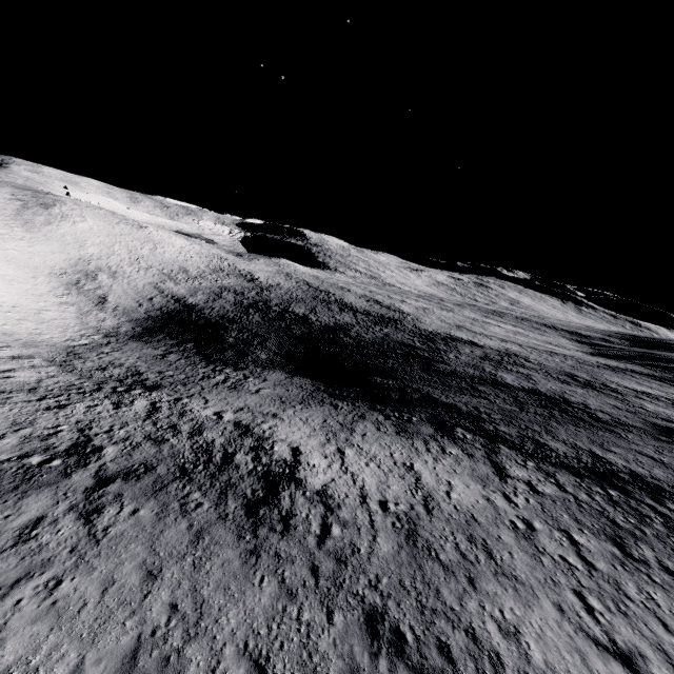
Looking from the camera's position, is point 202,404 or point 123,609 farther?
point 202,404

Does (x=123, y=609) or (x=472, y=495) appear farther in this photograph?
(x=472, y=495)

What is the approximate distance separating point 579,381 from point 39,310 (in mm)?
78543

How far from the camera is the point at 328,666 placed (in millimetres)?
8039

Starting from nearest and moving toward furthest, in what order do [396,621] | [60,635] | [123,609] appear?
[60,635], [123,609], [396,621]

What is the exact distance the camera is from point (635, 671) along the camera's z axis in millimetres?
9148

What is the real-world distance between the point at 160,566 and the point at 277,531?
12.8 feet

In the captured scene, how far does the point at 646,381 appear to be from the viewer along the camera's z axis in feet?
179

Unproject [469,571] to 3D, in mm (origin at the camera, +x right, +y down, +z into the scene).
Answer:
(4651, 8246, 11859)

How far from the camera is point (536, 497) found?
58.0 ft

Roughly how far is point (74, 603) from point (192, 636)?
3195 millimetres

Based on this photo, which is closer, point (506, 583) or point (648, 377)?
point (506, 583)

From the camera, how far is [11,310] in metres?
45.4

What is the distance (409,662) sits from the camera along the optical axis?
8414 millimetres

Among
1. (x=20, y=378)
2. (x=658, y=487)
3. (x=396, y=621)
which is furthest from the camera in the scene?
(x=20, y=378)

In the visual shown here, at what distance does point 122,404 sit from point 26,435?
7.30 meters

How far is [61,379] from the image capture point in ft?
92.7

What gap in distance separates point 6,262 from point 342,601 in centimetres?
7667

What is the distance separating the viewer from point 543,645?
9.48 meters

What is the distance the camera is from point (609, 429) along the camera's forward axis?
1187 inches

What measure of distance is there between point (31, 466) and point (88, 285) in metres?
62.1

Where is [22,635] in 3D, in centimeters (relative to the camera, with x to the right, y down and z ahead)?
(-712, 677, 764)

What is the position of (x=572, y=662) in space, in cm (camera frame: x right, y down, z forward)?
(635, 880, 909)
